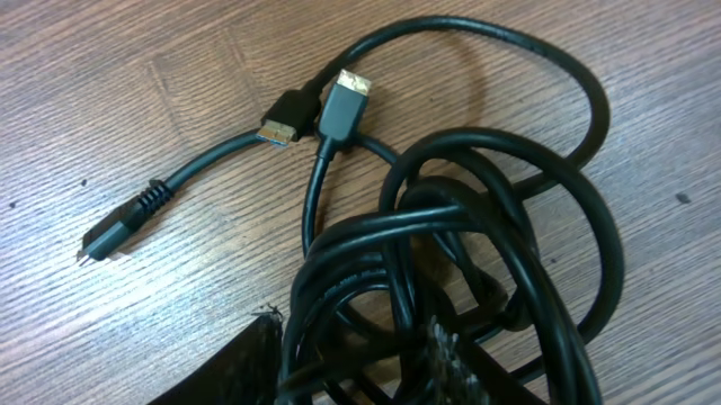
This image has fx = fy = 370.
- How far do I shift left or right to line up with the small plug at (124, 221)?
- 9.3 cm left
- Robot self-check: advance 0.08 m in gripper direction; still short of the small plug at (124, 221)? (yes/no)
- no
